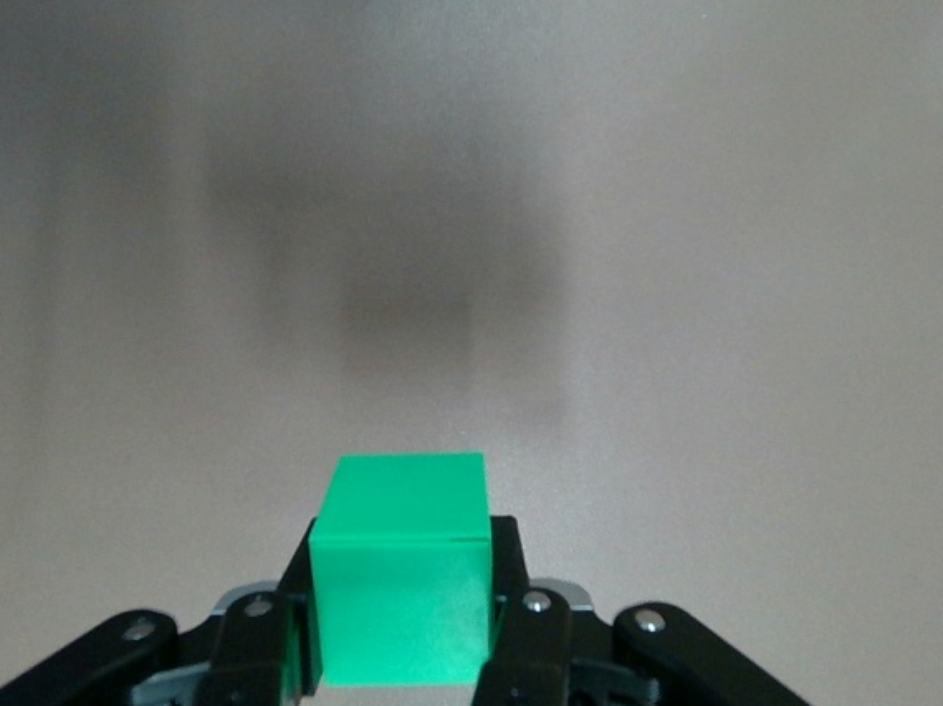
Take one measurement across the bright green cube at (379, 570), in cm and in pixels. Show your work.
Actual size ≈ 3.4 cm
Edge pixels: (314, 572), (491, 567)
Apparent size = √((491 - 314)² + (572 - 567)²) = 177 px
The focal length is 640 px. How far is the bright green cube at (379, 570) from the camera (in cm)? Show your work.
Depth = focal length × actual size / apparent size = 640 × 3.4 / 177 = 12.3 cm
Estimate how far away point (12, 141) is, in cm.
25.8
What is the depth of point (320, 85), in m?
0.259
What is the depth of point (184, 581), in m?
0.260
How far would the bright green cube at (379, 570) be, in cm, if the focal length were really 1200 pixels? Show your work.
Depth = focal length × actual size / apparent size = 1200 × 3.4 / 177 = 23.1 cm
